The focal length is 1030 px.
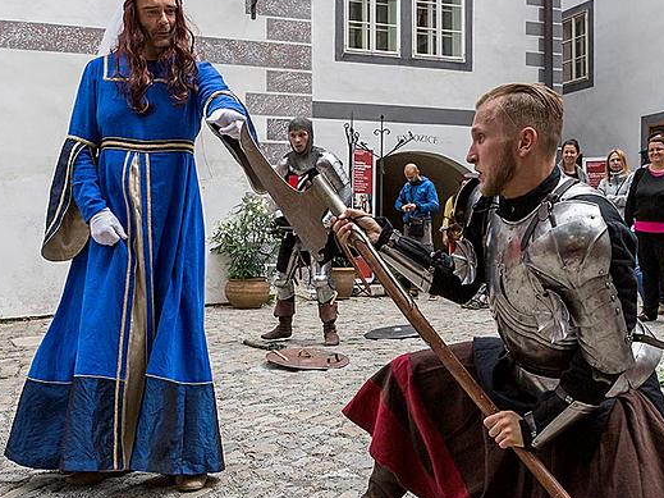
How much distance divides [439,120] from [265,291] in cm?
442

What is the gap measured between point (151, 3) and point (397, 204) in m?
11.0

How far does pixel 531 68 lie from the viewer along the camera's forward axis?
50.2 feet

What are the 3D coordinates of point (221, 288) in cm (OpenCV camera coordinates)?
(-130, 47, 1225)

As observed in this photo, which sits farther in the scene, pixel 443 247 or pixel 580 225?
pixel 443 247

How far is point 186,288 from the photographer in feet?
12.8

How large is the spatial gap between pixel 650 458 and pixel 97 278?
2161 millimetres

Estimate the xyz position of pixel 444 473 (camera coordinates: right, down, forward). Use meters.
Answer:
(0.31, 0.62, 2.82)

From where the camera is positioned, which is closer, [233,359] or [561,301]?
[561,301]

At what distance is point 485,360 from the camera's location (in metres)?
2.85

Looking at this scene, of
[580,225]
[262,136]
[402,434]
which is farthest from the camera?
[262,136]

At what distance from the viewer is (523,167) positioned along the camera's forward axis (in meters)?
2.55

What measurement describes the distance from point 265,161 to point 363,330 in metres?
6.18

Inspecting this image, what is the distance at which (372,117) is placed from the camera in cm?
1458

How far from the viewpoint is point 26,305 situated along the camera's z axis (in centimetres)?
1148

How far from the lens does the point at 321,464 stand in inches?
169

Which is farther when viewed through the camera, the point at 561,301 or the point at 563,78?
the point at 563,78

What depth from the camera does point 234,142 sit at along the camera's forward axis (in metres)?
3.62

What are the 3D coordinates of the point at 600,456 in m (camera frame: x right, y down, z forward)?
(0.66, 0.51, 2.50)

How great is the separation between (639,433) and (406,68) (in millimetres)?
12615

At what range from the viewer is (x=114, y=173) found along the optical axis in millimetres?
3895

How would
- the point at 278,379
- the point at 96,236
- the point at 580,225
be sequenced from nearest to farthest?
the point at 580,225, the point at 96,236, the point at 278,379

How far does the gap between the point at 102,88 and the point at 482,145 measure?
1.84 m
